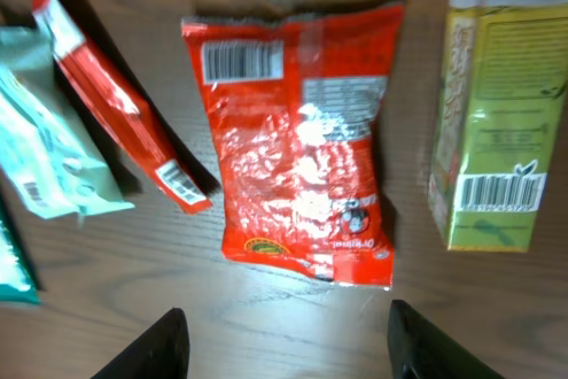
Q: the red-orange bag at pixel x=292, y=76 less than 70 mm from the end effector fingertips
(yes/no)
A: no
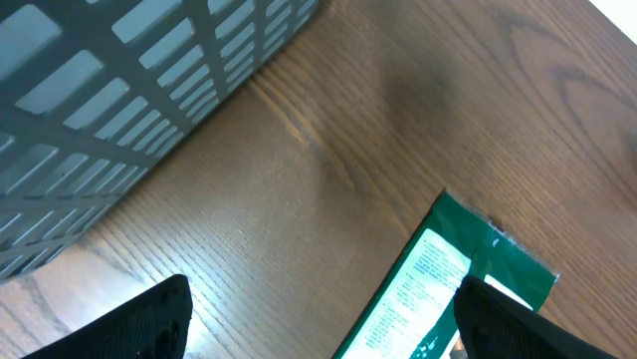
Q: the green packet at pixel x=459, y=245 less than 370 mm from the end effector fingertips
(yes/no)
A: yes
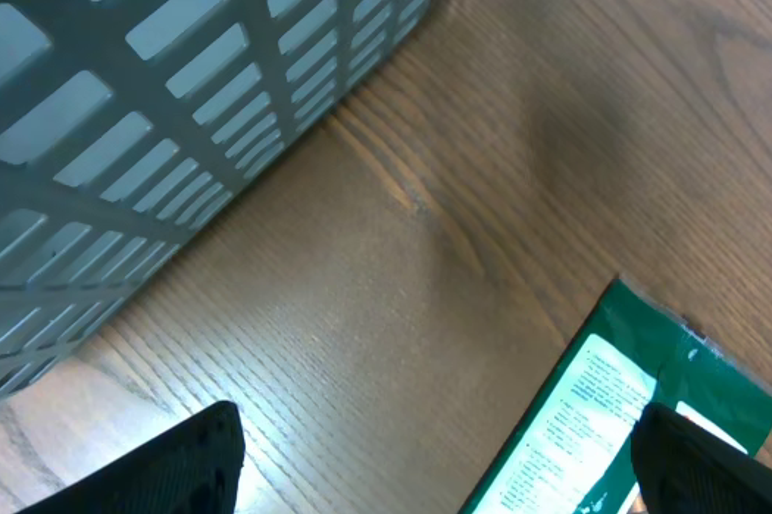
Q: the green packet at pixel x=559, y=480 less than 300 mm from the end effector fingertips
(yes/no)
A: yes
